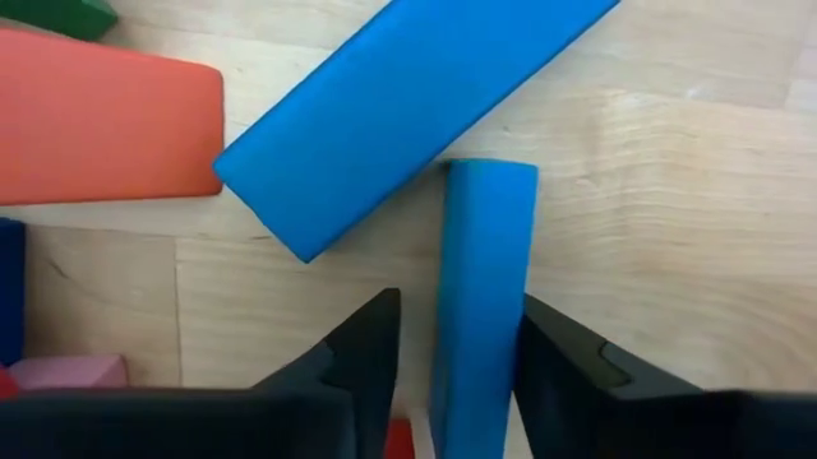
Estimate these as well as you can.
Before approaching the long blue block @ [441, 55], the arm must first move 0.4 centimetres to the left and 6.0 centimetres up.
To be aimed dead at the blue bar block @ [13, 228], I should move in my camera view up.
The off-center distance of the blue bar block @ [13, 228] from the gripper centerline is 10.2 centimetres to the left.
